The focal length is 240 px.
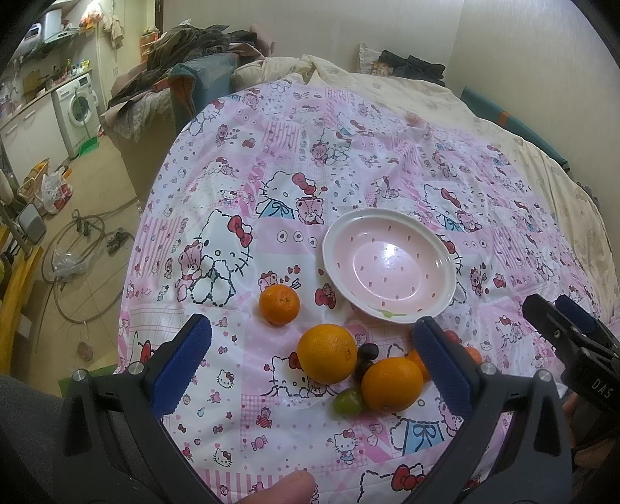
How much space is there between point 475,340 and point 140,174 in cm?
105.9

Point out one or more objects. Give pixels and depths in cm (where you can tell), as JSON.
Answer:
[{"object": "washing machine", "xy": [78, 107]}, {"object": "sofa", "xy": [216, 75], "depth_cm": 43.8}, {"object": "small mandarin", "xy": [280, 303], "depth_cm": 24.3}, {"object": "green fruit", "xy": [348, 403], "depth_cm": 19.3}, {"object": "pink strawberry-patterned plate", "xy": [390, 266], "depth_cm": 33.6}, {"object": "cloth", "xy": [349, 163], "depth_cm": 46.1}]

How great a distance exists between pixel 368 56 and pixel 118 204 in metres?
1.791

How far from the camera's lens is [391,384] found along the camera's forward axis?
0.601 feet

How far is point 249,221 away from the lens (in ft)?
1.078

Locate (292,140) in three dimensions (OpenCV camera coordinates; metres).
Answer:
(-0.042, -0.245, 0.502)

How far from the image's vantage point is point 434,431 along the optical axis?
0.174 m

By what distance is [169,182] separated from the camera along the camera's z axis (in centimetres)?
35.3

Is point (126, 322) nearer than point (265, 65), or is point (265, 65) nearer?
point (126, 322)

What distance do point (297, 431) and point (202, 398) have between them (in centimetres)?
9.5

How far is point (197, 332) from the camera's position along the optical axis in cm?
9.0

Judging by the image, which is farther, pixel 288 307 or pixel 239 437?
pixel 288 307

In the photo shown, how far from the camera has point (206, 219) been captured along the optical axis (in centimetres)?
30.6

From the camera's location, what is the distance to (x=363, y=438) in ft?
0.579

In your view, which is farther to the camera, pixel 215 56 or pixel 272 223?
pixel 215 56

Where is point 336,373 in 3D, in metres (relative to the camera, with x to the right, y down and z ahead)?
(0.023, 0.115, 0.198)

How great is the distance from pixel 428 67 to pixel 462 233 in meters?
1.474

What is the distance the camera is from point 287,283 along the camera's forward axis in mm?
288
